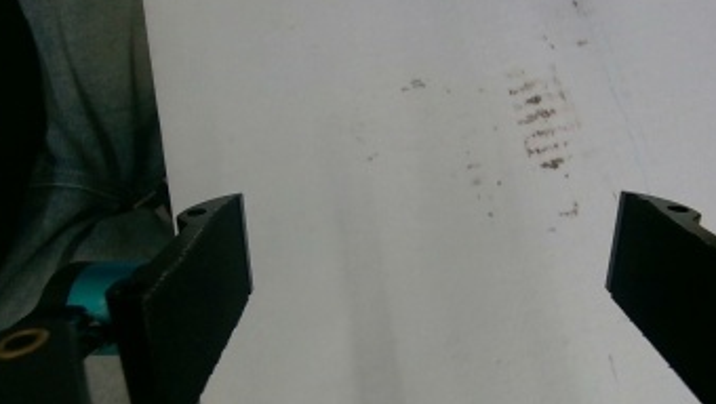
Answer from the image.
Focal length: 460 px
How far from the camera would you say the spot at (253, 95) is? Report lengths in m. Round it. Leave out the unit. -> 0.29
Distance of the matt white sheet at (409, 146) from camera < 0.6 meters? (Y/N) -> Y
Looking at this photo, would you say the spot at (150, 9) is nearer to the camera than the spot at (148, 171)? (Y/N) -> Y
